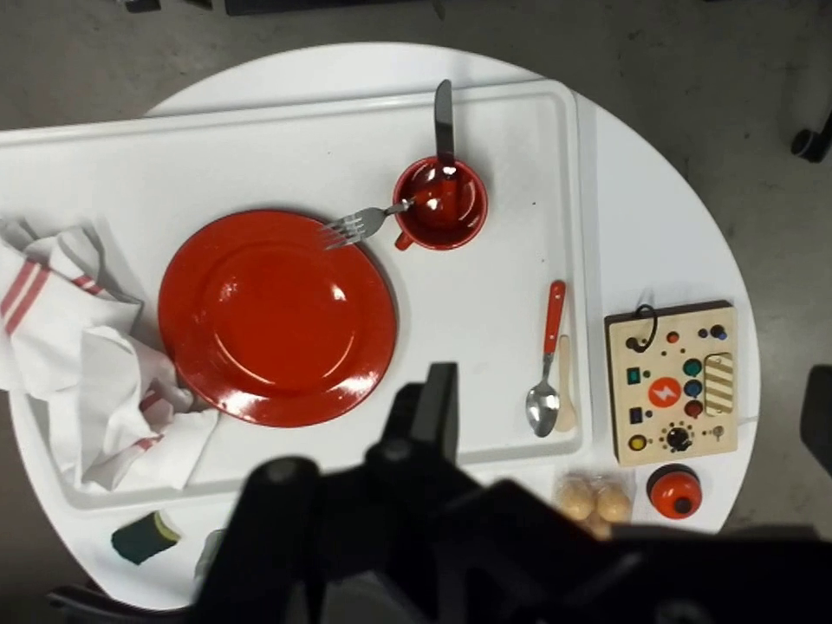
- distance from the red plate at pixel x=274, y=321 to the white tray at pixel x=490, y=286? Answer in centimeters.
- 24.7 cm.
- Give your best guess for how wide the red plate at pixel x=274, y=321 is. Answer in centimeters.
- 25.8 cm.
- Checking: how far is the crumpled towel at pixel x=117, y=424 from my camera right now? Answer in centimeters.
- 66.4 cm.
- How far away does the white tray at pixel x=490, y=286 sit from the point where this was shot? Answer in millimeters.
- 722 mm.
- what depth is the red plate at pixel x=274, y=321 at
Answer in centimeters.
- 71.6 cm.
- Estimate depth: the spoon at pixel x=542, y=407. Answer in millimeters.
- 758 mm.
